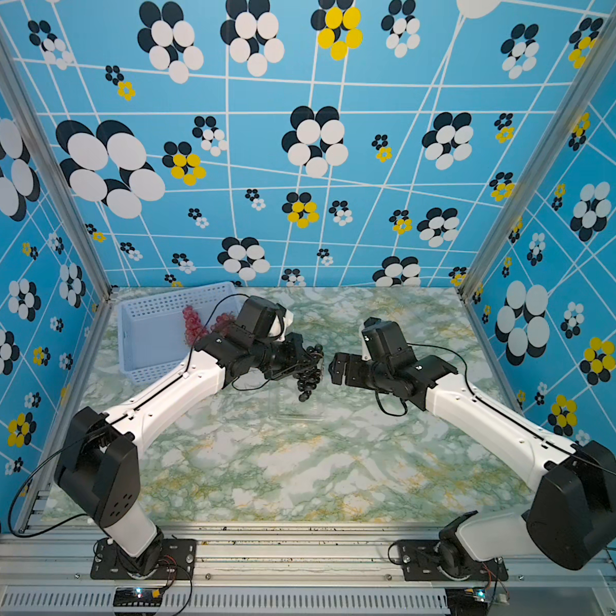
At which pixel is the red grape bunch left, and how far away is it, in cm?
(190, 316), 112.0 cm
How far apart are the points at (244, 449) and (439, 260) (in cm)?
83.0
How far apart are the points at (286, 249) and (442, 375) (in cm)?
68.2
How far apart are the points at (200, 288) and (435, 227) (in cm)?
70.6
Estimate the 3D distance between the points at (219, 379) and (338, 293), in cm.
74.8
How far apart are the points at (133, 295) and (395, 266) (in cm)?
84.5
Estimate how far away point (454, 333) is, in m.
1.122
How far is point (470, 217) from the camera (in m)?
1.054
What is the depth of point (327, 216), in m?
1.067
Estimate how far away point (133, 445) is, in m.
0.439
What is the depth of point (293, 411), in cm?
96.4
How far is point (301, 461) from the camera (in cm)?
88.4
